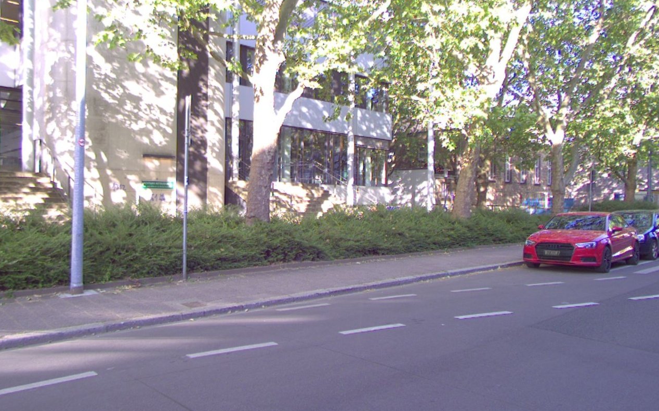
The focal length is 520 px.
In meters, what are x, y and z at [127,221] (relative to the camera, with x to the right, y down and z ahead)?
(-3.56, 0.27, 8.68)

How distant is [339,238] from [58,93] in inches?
399

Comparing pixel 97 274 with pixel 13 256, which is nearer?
pixel 13 256

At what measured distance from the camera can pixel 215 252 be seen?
9809 millimetres

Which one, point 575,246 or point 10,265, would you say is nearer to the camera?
point 10,265

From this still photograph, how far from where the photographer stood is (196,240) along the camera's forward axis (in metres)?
9.83

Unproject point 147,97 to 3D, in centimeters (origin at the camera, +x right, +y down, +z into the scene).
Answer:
(-626, -359, 1703)

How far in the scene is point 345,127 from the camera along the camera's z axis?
32.1 meters

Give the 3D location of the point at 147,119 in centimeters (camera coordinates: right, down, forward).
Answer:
(-626, -287, 1702)

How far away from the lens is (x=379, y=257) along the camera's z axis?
44.1 ft

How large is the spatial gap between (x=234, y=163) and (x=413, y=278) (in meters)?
12.0

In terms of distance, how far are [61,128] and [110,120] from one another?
1.55 m

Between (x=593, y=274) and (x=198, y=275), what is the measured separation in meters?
8.70

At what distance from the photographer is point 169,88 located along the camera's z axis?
17.7 m

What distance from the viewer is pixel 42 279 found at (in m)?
7.49

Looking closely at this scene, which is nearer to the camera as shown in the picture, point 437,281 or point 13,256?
point 13,256

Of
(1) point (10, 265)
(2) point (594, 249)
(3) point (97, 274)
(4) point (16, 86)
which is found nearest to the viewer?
(1) point (10, 265)

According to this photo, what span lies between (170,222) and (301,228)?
9.87ft

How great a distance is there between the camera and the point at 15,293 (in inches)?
276

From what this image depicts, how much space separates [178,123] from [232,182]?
142 inches

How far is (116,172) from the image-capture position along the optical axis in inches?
641

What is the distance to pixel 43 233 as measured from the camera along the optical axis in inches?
335

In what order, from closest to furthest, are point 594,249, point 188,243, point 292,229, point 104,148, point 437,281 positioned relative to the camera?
point 188,243
point 437,281
point 292,229
point 594,249
point 104,148
